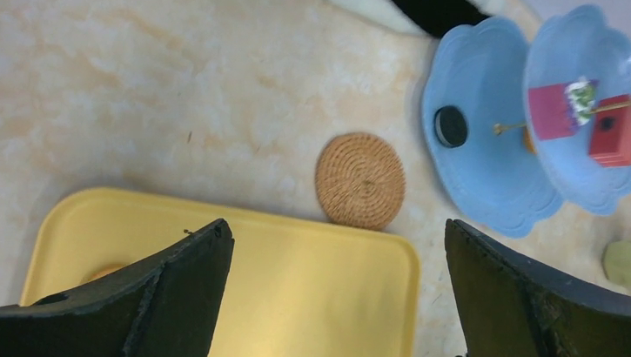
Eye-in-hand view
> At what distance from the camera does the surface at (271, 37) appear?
0.339 m
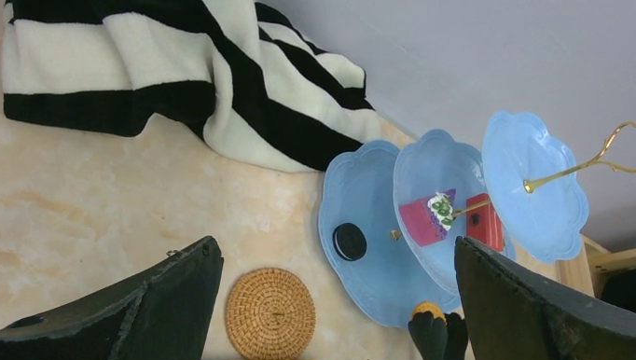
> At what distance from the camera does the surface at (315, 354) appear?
0.419 m
